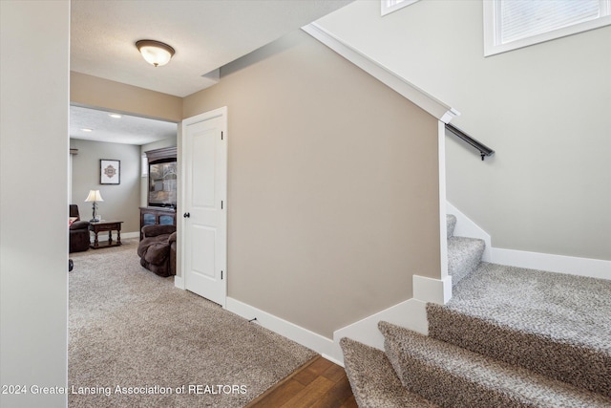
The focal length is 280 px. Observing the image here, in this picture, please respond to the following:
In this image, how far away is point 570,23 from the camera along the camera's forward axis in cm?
196

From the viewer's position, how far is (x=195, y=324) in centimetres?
262

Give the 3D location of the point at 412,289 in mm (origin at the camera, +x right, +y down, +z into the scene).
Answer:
(658, 521, 1703)

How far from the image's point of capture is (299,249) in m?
2.34

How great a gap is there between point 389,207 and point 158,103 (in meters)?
3.04

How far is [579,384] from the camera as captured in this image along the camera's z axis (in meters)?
1.17

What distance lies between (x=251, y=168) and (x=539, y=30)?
8.38 feet

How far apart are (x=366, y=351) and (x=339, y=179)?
1188 mm

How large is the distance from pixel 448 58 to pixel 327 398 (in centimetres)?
287

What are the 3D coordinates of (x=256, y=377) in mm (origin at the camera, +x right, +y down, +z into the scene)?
(-330, 1165, 1864)

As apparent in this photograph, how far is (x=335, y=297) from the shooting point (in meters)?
2.10

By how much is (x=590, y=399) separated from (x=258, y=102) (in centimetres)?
281

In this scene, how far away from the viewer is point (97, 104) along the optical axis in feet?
9.48

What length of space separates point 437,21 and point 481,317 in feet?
8.37

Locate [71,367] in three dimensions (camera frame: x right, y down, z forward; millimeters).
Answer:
(-1657, 1154, 1965)

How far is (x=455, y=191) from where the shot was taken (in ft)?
8.36

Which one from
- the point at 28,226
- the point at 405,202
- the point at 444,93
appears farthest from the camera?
the point at 444,93

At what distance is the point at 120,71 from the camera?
9.05 ft

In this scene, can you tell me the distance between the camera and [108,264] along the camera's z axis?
4781 millimetres

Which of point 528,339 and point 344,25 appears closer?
point 528,339

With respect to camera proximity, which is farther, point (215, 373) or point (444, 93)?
point (444, 93)

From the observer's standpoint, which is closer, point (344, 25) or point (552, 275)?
point (552, 275)

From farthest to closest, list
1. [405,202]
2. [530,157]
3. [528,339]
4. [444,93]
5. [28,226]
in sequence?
[444,93] → [530,157] → [405,202] → [528,339] → [28,226]
